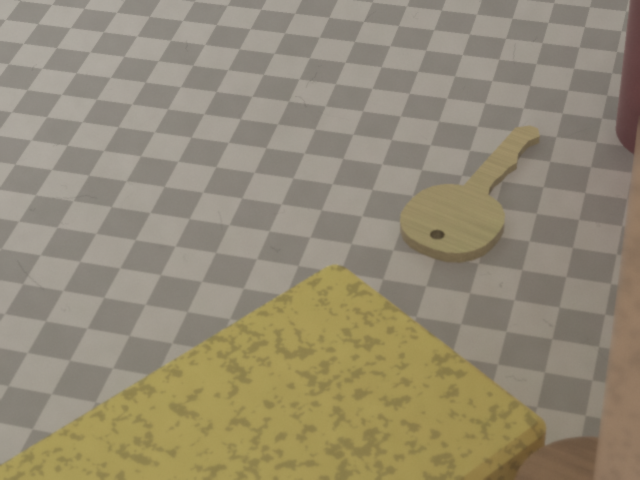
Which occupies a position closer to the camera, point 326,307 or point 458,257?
point 326,307

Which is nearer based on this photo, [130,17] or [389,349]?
[389,349]

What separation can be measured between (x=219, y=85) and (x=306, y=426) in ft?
0.562

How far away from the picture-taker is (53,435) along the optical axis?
0.312 metres

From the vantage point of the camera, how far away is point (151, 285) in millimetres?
391

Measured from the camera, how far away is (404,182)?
41.8 cm

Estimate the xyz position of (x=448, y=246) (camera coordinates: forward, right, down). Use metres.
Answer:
(0.392, 0.034, 0.002)

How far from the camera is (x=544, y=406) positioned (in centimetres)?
35.4

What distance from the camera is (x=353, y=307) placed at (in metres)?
0.336

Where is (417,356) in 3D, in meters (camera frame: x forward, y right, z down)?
(0.324, 0.021, 0.025)

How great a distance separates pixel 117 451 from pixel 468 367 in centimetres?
7.7

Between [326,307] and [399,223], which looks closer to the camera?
[326,307]

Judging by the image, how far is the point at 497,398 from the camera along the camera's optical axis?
314 millimetres

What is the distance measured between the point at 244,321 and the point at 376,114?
0.125 metres

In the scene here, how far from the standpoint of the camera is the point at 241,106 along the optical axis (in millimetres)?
448

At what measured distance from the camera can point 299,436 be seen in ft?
1.013

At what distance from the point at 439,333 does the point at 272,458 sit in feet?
0.270
